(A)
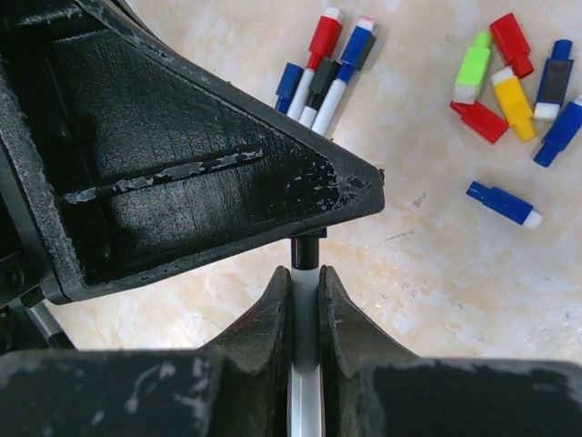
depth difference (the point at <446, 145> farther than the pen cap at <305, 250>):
10.9cm
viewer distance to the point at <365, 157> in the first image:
25.4cm
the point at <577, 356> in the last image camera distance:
20.0cm
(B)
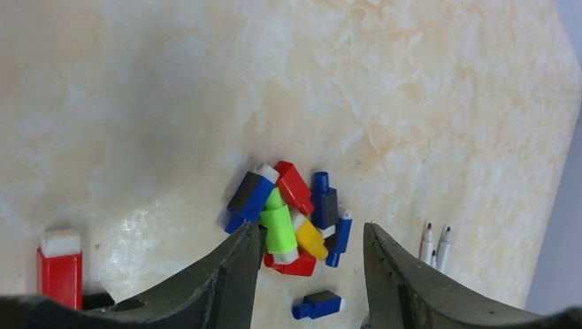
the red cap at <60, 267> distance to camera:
13.9cm
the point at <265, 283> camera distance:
22.2cm
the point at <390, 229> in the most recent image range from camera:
30.0cm
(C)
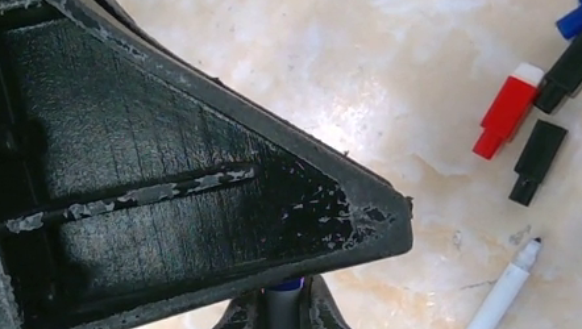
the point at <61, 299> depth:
11.1cm
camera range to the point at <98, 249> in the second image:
15.9cm
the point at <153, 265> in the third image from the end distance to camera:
10.0cm
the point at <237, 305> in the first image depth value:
30.3cm
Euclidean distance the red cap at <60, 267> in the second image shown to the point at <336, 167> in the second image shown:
15.9cm
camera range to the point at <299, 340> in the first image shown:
8.9cm
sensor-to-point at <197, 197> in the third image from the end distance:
10.2cm
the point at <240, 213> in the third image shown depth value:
11.4cm
